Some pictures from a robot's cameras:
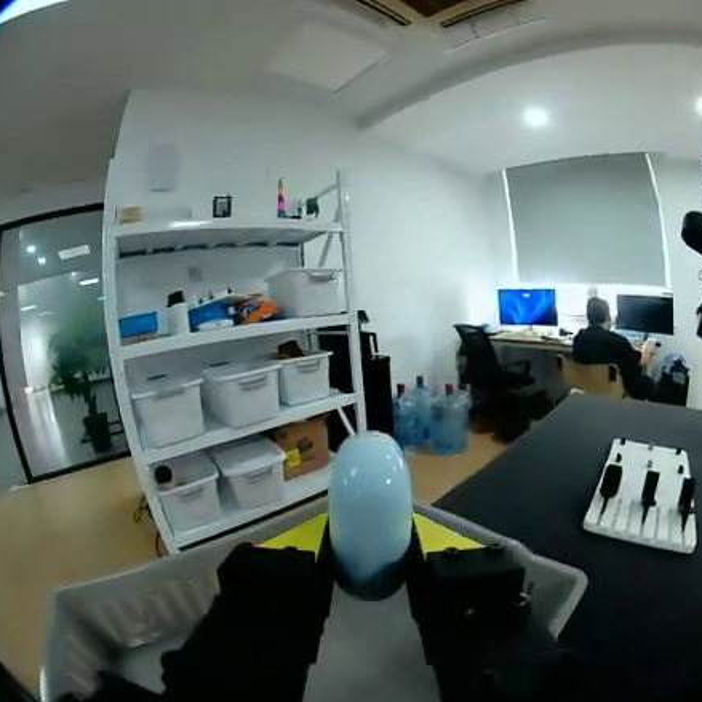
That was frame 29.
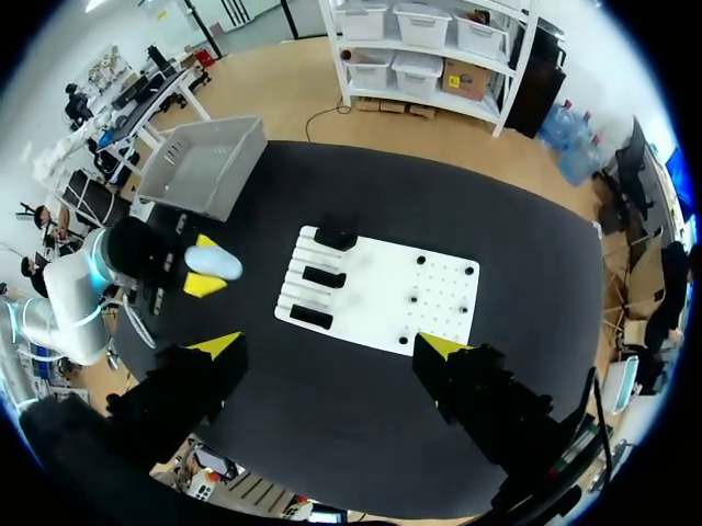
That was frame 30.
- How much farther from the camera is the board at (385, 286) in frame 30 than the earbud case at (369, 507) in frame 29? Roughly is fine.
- 244 mm.
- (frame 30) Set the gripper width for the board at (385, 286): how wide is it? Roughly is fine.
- ~159 mm.
